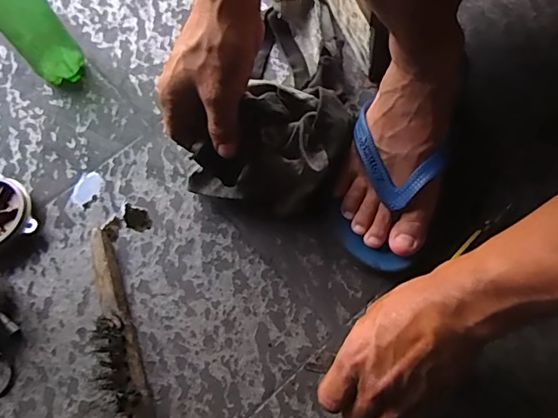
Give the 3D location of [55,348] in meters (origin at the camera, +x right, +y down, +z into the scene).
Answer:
(-0.204, 0.129, 0.447)

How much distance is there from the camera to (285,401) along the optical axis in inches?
15.98

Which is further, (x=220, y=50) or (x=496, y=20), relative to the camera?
(x=496, y=20)

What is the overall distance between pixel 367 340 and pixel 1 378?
1.093ft

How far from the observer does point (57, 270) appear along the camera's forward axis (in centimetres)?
47.6

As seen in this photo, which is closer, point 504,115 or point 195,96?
point 195,96

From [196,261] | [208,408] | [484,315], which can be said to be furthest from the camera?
[196,261]

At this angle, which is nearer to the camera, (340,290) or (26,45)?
(340,290)

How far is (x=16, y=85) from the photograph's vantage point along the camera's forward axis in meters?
0.568

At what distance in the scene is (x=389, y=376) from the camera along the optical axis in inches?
12.74

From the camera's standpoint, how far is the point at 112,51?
574mm

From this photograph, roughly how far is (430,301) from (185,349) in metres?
0.230

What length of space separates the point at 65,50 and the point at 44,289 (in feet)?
0.842

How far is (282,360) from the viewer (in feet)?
1.375

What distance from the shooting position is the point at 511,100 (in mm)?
483

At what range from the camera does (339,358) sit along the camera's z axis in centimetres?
34.2

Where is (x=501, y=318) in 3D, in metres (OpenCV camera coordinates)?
(0.143, 0.071, 0.292)

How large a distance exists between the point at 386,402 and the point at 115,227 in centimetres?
30.9

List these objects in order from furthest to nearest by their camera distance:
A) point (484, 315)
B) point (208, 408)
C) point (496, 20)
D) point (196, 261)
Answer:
point (496, 20), point (196, 261), point (208, 408), point (484, 315)

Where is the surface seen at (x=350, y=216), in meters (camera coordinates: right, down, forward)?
(0.068, 0.007, 0.440)

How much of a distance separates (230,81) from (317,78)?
0.161 m

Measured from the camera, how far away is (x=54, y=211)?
1.639 ft

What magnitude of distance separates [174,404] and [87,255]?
0.557 ft
